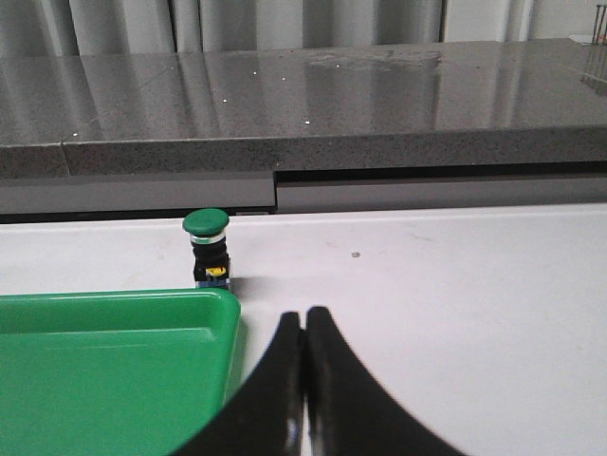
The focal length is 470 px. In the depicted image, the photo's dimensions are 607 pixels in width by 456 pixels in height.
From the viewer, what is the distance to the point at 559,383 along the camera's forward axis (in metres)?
0.327

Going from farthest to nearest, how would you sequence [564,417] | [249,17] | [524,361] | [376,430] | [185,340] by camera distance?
[249,17], [185,340], [524,361], [564,417], [376,430]

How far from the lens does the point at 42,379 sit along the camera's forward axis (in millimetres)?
345

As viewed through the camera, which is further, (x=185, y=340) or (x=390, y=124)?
(x=390, y=124)

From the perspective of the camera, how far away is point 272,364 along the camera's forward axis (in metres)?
0.086

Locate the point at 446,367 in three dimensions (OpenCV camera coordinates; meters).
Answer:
(0.106, 0.109, 0.343)

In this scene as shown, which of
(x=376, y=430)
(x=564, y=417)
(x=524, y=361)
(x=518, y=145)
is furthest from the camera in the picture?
(x=518, y=145)

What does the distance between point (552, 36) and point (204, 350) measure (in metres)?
1.074

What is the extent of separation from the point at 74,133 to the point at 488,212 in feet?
1.604

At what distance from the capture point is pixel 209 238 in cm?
38.7

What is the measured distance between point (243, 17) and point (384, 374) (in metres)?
0.985

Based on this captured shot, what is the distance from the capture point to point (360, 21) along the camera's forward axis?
1099 millimetres

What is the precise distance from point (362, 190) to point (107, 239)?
297 mm

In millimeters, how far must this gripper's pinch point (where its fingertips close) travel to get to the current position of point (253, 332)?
275

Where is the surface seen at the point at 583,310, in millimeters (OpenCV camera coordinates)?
(236, 77, 392)

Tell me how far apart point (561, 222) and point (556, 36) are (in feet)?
2.423

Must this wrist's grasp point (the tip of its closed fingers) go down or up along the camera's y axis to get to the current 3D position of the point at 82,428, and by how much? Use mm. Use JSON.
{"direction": "down", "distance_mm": 105}

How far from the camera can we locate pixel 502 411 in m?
0.308

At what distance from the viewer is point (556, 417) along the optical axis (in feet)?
0.992

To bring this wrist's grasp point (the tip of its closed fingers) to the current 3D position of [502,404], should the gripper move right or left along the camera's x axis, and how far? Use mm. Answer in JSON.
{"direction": "right", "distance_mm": 131}

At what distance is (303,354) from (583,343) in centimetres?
35.2

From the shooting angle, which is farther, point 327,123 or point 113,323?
point 327,123

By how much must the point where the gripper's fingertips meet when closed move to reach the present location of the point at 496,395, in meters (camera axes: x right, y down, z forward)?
(0.130, 0.089, 0.202)

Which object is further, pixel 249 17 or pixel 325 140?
pixel 249 17

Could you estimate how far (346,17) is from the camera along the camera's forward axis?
3.620ft

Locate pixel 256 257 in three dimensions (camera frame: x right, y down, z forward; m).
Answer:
(-0.045, 0.042, 0.480)

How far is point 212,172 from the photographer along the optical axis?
0.527 metres
